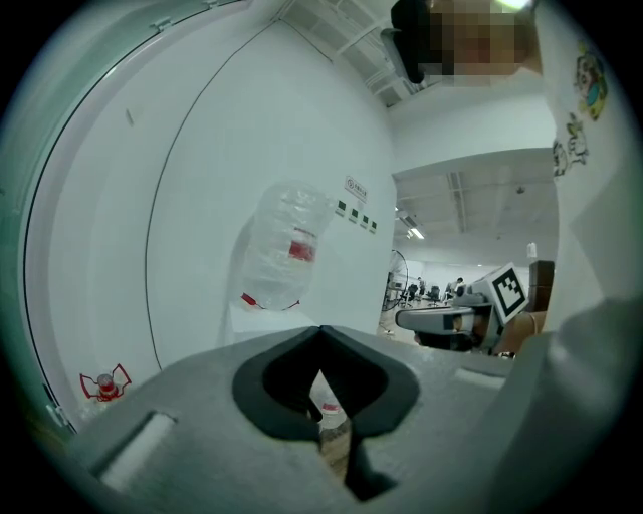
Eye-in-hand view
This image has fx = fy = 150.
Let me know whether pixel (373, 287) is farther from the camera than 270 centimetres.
no
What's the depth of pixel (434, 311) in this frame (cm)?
16.0 centimetres
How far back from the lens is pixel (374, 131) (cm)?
127.0 centimetres
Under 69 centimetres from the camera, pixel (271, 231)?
yes
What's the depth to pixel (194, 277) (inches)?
19.0 inches
